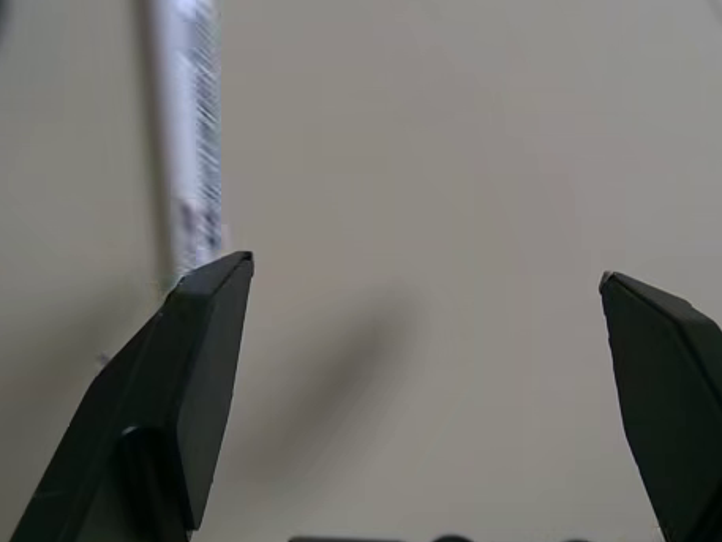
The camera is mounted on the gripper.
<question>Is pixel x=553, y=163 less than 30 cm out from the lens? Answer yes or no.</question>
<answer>Yes</answer>
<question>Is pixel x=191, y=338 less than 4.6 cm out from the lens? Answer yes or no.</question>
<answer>No</answer>
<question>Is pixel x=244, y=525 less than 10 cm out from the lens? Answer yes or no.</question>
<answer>No</answer>
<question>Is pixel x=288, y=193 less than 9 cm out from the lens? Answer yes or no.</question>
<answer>No</answer>
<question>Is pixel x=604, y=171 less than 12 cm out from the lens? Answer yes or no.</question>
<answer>No</answer>
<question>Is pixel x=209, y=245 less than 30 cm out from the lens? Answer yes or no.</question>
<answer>Yes</answer>
